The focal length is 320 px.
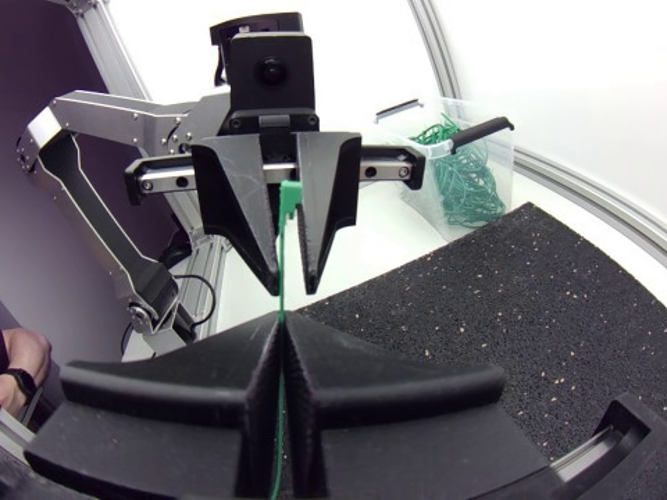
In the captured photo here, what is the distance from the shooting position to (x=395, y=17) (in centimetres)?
61.5

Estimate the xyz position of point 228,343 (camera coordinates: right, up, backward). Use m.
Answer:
(-0.023, -0.022, -0.067)

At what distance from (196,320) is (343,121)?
56.1 centimetres

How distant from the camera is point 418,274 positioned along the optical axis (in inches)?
17.60

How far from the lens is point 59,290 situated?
3.842ft

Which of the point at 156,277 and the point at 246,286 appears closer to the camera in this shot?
the point at 156,277

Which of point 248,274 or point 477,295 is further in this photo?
point 248,274

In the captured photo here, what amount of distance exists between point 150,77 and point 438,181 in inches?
25.99

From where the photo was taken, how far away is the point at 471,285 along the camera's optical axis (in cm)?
39.1

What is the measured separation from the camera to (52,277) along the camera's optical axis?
114.8cm

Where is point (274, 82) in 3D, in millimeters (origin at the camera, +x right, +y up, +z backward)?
(-29, 90, -150)

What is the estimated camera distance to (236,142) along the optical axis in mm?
126

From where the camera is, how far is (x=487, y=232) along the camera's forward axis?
0.460 m

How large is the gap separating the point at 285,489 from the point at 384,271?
34.5cm

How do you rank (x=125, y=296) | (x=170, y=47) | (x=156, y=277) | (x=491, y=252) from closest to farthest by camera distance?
1. (x=125, y=296)
2. (x=156, y=277)
3. (x=491, y=252)
4. (x=170, y=47)

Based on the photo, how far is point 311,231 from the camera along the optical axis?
10.3 centimetres

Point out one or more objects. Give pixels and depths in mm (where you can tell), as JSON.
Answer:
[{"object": "transparent bin", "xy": [466, 160]}, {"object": "white table", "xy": [410, 236], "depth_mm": 548}]

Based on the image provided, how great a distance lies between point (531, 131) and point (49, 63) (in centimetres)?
275.4
